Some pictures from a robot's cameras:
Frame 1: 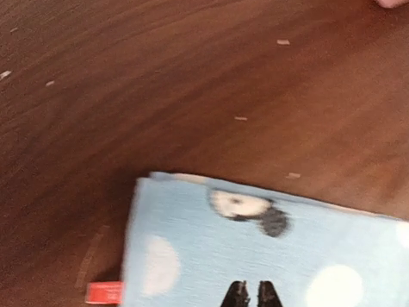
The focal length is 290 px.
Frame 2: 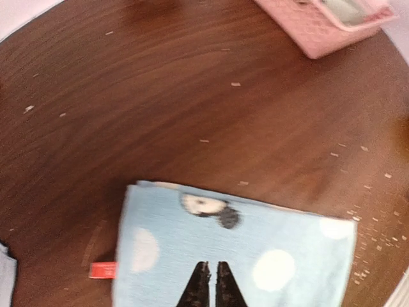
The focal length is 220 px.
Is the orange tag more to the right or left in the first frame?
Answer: left
